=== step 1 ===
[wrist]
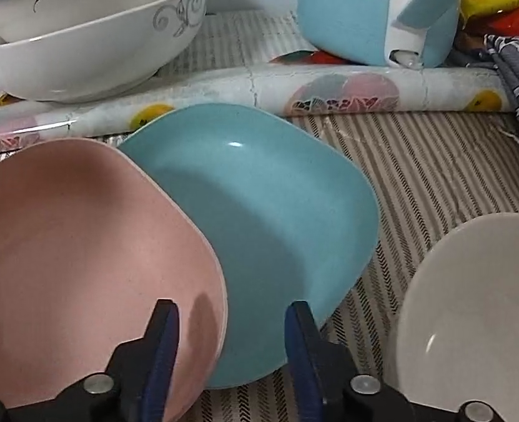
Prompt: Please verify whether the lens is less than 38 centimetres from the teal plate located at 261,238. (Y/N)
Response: Y

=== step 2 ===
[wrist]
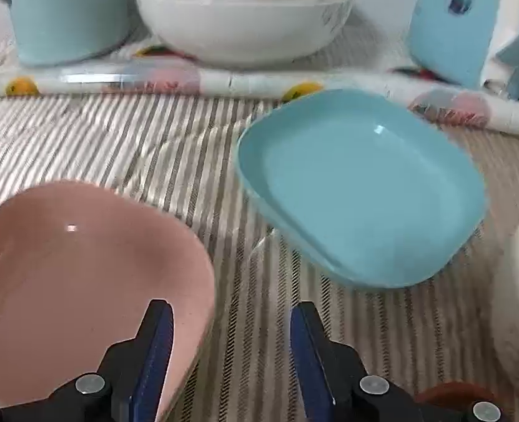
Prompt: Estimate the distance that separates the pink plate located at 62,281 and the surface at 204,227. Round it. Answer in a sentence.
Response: I get 9 centimetres.

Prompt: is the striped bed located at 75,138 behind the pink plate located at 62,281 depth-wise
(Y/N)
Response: Y

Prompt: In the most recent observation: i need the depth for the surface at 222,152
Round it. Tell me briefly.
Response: 26 centimetres from the camera.

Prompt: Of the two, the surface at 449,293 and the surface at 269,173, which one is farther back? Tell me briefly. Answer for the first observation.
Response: The surface at 269,173, I'd say.

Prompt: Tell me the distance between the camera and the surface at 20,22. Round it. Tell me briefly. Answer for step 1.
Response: Around 18 centimetres.

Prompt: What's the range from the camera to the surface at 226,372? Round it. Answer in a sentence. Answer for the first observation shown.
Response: It's 14 centimetres away.

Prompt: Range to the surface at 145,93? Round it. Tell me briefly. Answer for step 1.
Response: Somewhere near 24 centimetres.

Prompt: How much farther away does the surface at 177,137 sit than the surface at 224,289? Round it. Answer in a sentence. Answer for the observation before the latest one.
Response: The surface at 177,137 is farther by 10 centimetres.

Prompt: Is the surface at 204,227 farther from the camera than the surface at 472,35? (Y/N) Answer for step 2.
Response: N

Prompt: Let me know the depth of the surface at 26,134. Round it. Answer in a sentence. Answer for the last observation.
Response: I'd estimate 26 centimetres.

